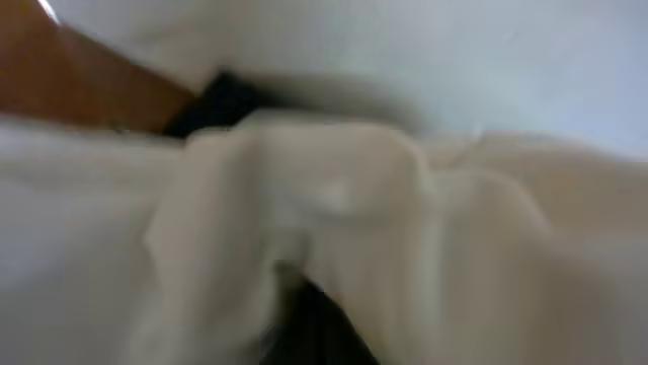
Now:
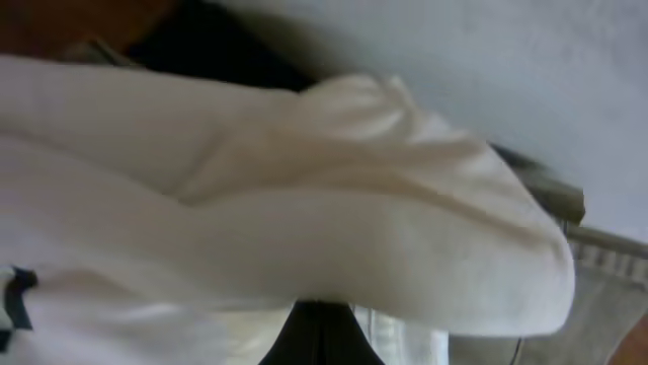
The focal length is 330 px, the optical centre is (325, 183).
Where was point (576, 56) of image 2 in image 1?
out of view
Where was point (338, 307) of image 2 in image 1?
on the gripper
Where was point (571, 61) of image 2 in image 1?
out of view
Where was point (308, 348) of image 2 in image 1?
on the gripper
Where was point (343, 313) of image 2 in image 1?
on the gripper
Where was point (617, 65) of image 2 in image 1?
out of view
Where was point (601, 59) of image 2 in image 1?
out of view
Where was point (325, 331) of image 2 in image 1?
on the gripper
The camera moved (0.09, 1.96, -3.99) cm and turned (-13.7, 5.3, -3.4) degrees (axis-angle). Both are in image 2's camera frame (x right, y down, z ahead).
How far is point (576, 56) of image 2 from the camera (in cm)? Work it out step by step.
Same point in image 1: out of view, so can't triangulate
Depth ≈ 12.5 cm
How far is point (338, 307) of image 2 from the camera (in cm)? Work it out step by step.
Same point in image 1: it moves with the camera, so can't triangulate
Depth ≈ 7.6 cm
